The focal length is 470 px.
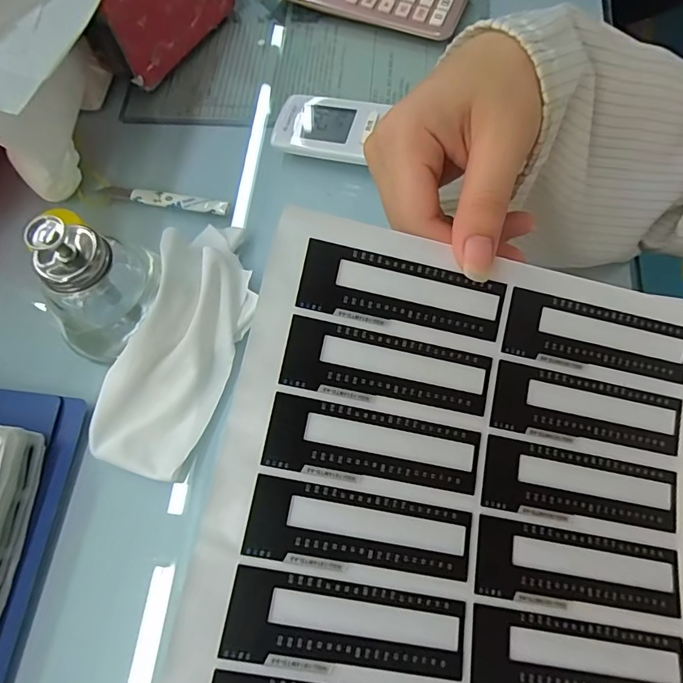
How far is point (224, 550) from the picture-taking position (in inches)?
6.72

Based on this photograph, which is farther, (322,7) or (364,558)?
(322,7)

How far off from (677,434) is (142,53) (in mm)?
434

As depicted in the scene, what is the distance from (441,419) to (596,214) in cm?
17.9

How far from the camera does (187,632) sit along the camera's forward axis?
0.16 metres

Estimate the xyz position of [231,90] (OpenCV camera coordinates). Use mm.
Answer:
(-95, -215, 401)

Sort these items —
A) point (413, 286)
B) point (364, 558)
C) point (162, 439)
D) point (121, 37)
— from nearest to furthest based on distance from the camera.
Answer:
point (364, 558)
point (413, 286)
point (162, 439)
point (121, 37)

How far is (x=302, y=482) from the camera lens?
183mm

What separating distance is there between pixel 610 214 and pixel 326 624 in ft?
0.89

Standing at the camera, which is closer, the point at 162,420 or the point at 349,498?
the point at 349,498

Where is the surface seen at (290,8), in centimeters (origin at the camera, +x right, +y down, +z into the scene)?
(-4.6, -30.3, 42.5)

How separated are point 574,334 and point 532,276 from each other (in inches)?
1.24

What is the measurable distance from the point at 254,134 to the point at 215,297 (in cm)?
15.5

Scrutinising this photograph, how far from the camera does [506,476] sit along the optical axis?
0.642 ft

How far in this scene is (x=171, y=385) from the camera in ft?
0.96

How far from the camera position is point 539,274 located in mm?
205

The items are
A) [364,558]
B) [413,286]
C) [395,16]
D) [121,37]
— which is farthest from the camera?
[395,16]

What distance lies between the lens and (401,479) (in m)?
0.19

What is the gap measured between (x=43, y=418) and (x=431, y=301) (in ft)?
0.83

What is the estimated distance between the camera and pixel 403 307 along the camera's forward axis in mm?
199

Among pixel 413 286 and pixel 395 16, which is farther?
pixel 395 16

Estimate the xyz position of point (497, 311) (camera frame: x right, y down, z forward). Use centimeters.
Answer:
(6.8, -1.3, 20.3)

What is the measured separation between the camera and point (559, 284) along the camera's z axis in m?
0.21
